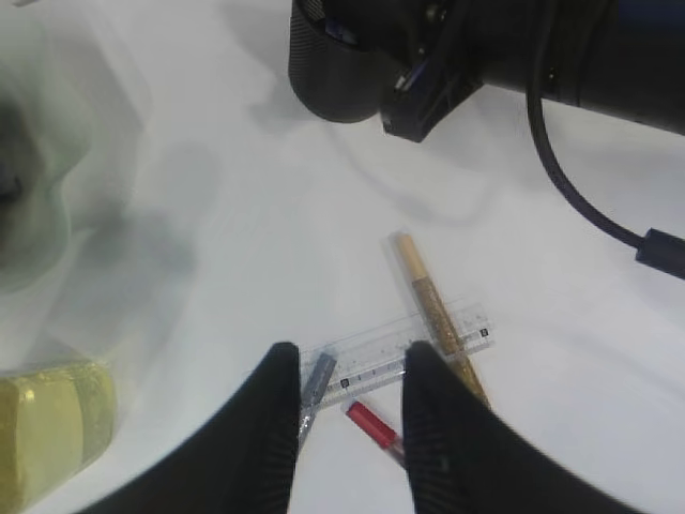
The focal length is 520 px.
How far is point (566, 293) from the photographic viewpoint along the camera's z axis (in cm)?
37.9

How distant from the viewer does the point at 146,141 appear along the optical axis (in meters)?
0.359

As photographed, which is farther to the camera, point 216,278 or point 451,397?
point 216,278

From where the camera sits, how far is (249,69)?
37.8 centimetres

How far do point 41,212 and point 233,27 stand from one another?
18.2cm

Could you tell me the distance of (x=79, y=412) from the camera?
10.69 inches

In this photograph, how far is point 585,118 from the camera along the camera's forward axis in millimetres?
406

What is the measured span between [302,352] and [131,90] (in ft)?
0.701

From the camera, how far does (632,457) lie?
0.365 meters

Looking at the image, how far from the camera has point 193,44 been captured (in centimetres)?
37.6

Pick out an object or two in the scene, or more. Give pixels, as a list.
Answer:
- ruler [399,348]

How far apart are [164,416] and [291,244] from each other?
13.4cm

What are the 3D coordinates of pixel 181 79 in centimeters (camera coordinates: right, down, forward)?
(-11.3, -11.2, 37.0)

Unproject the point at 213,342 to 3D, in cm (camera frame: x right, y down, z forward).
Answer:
(-8.4, 6.7, 34.2)

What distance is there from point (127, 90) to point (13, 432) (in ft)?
0.782

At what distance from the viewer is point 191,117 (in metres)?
0.366

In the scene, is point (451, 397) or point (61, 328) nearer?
point (451, 397)
